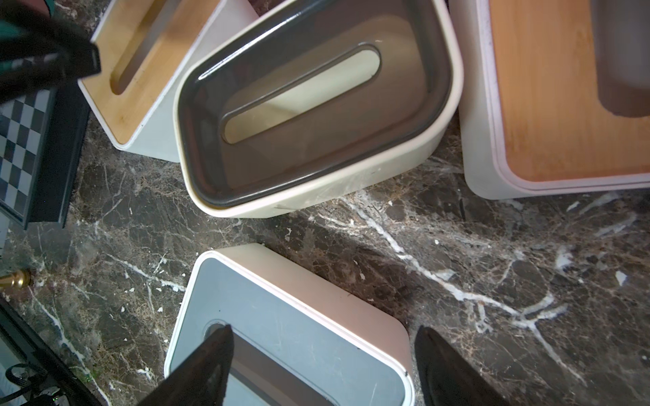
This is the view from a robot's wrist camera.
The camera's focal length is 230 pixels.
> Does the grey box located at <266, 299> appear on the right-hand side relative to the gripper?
nope
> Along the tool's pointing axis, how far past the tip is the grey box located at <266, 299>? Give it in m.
approximately 0.057 metres
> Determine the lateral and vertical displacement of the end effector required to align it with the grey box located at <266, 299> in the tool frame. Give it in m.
left 0.041 metres, then down 0.040 metres
